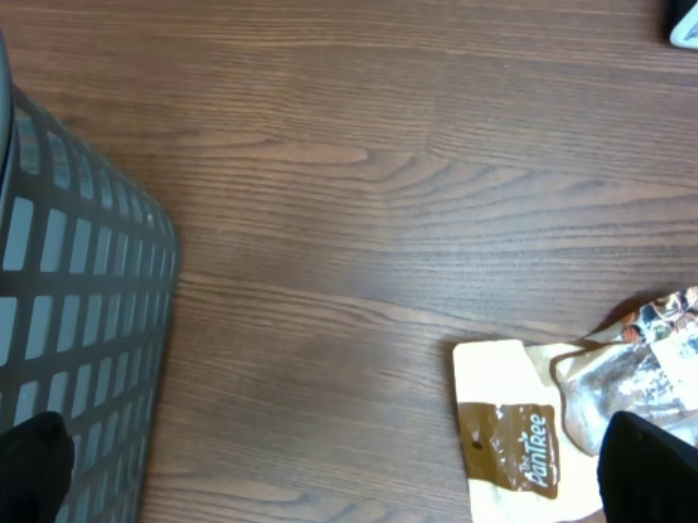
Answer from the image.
Operator: To get the grey basket at 5,253 out of the picture by the longest sideways route, do I slide it left or right?
Robot: right
Operator: If air were blown at the grey basket at 5,253 from the photo's middle outward, which way would the grey basket at 5,253 be pushed, left or right?
Robot: left
